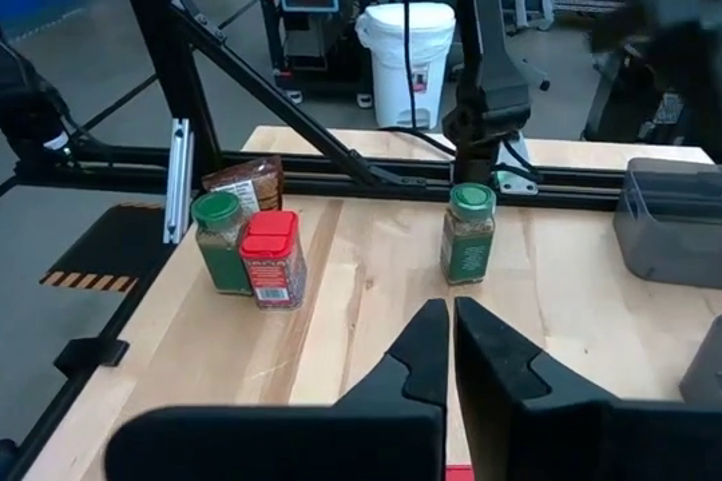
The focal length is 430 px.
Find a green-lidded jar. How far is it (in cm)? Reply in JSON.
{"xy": [469, 215], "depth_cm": 41.4}
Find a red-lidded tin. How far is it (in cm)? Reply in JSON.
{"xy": [270, 247], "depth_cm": 40.0}
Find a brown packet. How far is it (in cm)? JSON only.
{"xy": [253, 179], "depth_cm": 43.7}
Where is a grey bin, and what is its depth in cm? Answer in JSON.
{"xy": [686, 199], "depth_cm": 54.0}
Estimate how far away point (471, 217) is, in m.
0.41
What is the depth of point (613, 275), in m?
0.49
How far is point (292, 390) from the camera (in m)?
0.38
